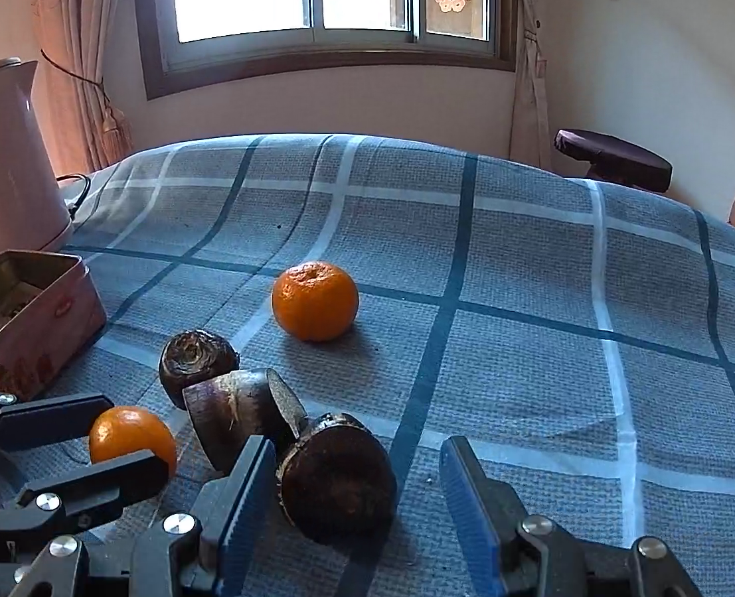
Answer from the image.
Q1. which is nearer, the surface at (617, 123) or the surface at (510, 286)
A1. The surface at (510, 286).

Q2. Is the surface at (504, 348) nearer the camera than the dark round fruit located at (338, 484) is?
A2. Nope.

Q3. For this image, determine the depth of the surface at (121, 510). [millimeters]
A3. 95 millimeters.

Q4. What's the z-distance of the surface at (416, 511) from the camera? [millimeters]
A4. 138 millimeters.

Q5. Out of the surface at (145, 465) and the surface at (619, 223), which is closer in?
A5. The surface at (145, 465).

